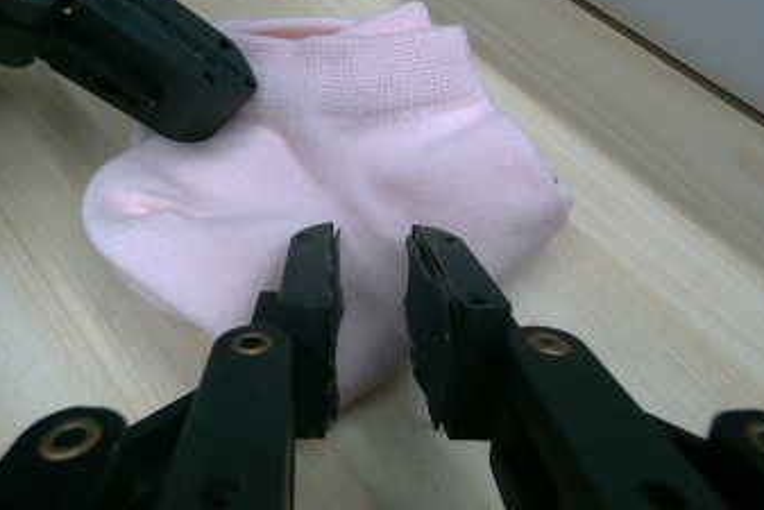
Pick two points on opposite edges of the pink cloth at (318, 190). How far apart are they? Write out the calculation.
Actual span ~ 8.0 cm
Edge pixels: (174, 316), (469, 60)
Span in the image = sqrt((469 - 174)**2 + (316 - 60)**2) = 391 px
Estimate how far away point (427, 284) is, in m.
0.078
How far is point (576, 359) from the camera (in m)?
0.062
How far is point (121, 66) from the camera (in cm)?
10.2
